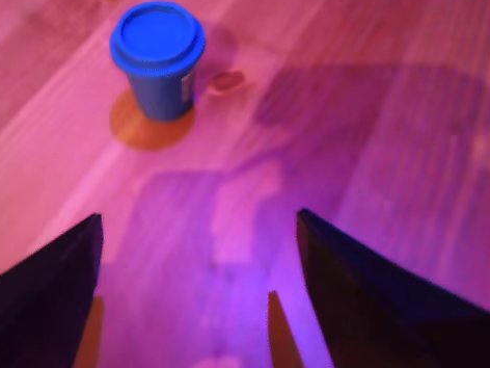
Estimate the cup's real width, not how big it looks in the image. In inches, please.

1.3 inches

How big is the cup along its longest side? In inches, please.

1.8 inches

